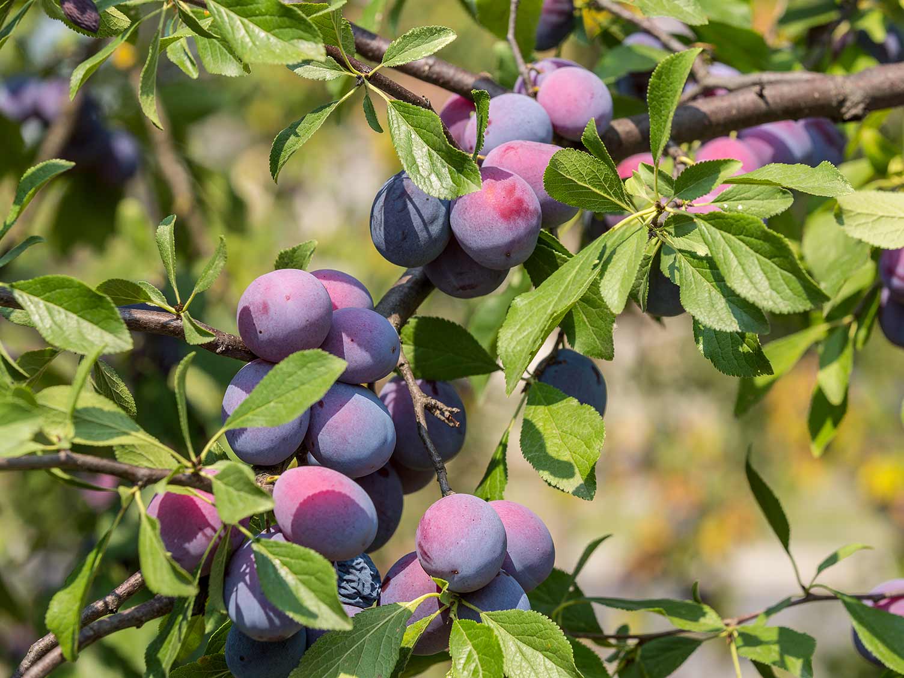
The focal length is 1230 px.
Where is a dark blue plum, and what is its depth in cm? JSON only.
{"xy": [409, 222], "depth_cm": 52.7}
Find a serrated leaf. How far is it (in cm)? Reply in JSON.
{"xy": [758, 263], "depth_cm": 45.9}
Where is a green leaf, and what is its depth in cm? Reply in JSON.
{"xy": [671, 611], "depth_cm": 58.6}
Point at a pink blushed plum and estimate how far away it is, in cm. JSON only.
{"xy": [324, 512], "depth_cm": 45.1}
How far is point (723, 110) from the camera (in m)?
0.682
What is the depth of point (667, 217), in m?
0.501
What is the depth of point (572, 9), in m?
0.754
